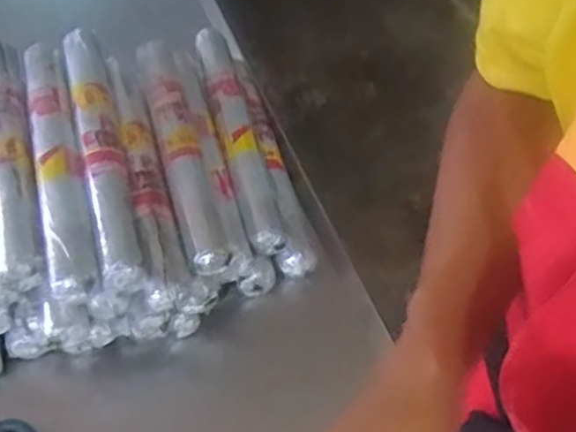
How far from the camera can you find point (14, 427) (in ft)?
1.887

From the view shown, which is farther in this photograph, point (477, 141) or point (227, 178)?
point (227, 178)

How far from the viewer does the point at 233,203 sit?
627 mm

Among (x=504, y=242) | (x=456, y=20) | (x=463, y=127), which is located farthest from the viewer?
(x=456, y=20)

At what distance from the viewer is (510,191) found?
0.383m

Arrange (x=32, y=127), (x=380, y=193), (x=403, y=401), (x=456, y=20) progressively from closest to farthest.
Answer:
(x=403, y=401), (x=32, y=127), (x=380, y=193), (x=456, y=20)

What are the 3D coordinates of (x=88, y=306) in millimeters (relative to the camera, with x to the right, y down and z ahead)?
(-155, 70, 552)

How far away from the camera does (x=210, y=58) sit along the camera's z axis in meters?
0.764

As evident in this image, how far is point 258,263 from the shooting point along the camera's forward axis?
620 millimetres

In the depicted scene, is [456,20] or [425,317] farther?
[456,20]

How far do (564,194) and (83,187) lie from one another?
0.402 metres

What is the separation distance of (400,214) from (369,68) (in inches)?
18.25

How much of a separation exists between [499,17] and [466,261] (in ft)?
0.451

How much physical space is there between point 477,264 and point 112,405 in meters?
0.418

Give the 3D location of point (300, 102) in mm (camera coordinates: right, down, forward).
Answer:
(34, -308, 1904)

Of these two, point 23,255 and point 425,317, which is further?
point 23,255

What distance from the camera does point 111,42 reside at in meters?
1.309

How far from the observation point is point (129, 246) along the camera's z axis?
54.7cm

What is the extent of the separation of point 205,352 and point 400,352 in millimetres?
372

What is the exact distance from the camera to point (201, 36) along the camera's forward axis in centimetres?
76.9

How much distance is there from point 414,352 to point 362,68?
1.745m

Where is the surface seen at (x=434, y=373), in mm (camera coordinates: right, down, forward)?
(65, 70, 311)

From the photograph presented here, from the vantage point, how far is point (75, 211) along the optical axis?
0.560m
